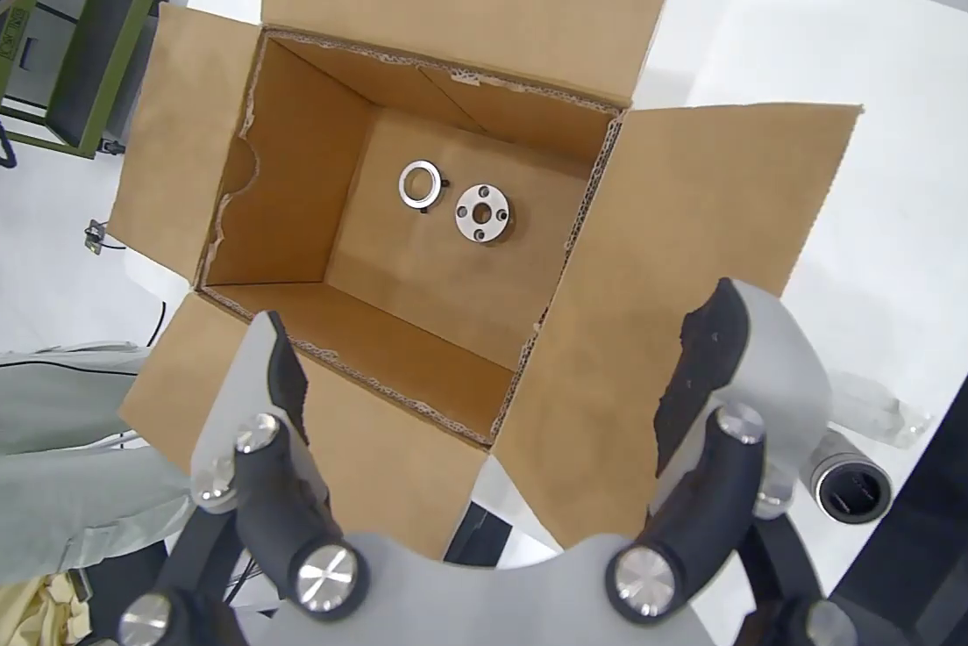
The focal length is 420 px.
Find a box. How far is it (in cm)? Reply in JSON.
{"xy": [461, 9], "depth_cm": 25.6}
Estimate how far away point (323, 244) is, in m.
0.483
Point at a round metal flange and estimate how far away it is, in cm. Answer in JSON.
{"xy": [480, 209], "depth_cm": 42.1}
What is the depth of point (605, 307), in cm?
22.7
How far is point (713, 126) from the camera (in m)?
0.187
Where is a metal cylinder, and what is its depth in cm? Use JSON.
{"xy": [851, 489], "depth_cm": 29.4}
